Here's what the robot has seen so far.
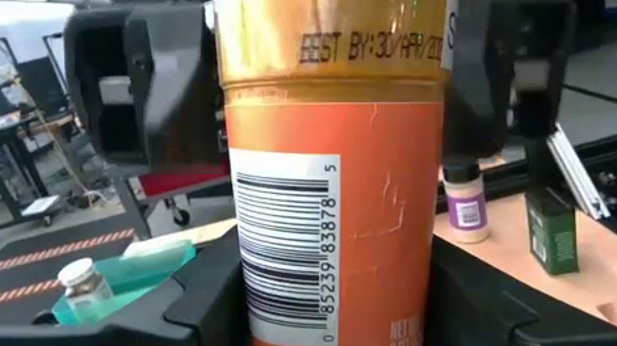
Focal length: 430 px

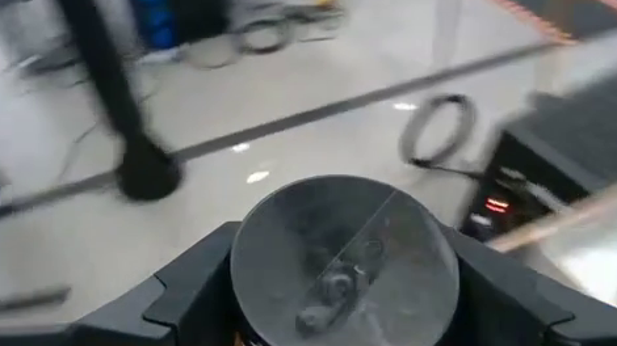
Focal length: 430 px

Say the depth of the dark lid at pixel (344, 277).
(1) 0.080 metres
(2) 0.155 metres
1
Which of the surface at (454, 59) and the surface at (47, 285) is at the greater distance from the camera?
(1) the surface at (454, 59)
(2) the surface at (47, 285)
1
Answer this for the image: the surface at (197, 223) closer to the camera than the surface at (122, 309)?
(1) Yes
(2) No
2
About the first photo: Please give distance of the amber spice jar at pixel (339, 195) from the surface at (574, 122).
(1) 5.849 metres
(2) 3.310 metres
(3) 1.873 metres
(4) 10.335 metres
2
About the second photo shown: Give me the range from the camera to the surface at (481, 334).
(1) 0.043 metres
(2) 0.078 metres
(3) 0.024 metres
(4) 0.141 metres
2
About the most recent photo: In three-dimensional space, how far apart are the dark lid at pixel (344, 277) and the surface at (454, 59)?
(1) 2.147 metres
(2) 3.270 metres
1
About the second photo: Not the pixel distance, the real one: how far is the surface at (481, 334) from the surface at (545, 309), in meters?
0.016 metres
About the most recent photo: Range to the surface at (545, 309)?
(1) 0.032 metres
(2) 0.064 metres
2
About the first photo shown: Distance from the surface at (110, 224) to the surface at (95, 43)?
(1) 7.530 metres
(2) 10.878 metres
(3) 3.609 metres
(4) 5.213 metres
3
